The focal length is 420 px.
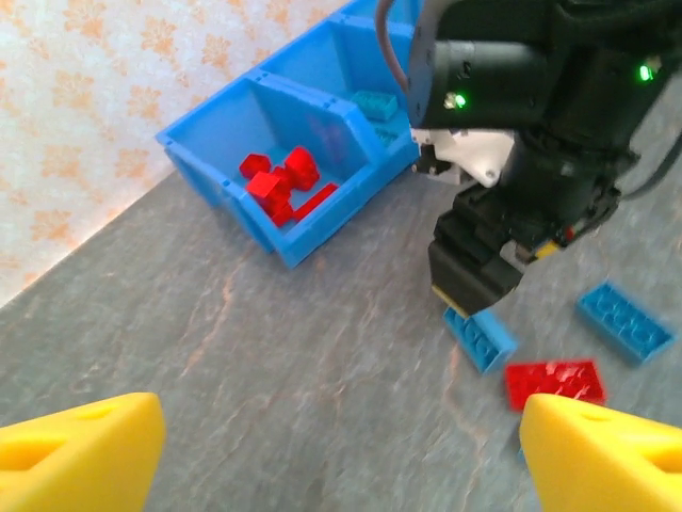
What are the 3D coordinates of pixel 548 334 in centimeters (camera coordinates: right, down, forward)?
(18.2, 6.6, 35.8)

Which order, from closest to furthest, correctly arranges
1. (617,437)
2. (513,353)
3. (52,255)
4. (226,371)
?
(617,437) < (513,353) < (226,371) < (52,255)

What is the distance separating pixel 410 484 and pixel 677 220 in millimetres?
344

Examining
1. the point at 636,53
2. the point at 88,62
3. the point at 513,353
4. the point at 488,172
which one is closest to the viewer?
the point at 636,53

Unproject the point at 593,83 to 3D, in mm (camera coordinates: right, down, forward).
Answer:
(121, -81, 195)

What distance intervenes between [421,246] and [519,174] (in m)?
0.206

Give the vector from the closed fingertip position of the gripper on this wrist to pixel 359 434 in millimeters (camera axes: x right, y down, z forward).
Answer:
(19, 113, 255)

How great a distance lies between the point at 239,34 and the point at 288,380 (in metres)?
0.574

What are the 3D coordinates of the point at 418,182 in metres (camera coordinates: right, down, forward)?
(0.100, -0.090, 0.508)

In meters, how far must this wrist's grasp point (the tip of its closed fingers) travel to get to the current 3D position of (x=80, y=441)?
0.050

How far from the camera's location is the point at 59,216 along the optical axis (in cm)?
59.7

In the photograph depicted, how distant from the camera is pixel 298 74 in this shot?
23.58 inches

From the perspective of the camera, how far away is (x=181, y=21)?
613mm

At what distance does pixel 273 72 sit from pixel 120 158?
0.266 metres

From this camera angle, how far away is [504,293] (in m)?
0.267

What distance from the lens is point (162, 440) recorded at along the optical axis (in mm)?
93

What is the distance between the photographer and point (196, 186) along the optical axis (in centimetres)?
53.8

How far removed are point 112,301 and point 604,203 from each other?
0.527 metres

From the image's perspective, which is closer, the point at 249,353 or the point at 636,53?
the point at 636,53

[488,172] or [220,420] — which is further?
[220,420]

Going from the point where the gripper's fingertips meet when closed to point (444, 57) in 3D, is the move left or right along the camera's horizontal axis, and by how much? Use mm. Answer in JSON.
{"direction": "right", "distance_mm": 47}

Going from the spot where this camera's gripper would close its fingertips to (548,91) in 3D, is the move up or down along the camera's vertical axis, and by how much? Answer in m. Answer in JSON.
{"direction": "up", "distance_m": 0.112}

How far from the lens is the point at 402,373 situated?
1.215 ft

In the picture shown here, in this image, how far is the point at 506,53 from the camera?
18.5cm

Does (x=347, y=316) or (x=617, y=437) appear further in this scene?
(x=347, y=316)

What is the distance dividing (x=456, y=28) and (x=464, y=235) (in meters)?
0.132

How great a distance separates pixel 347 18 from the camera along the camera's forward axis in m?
0.583
